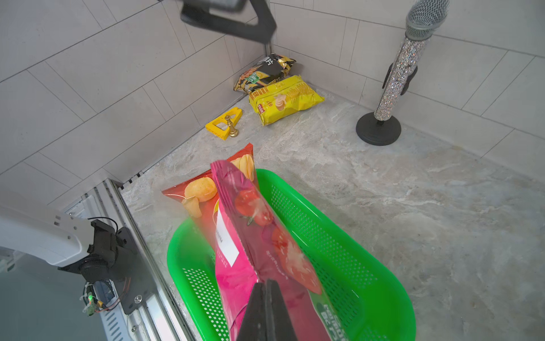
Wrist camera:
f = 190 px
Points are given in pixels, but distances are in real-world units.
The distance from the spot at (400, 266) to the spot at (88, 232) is 59.6 cm.
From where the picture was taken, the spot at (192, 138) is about 67.1 cm away.
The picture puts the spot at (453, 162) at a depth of 46.4 cm.
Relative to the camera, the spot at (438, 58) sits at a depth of 42.0 cm.
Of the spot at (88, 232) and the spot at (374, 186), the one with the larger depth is the spot at (374, 186).
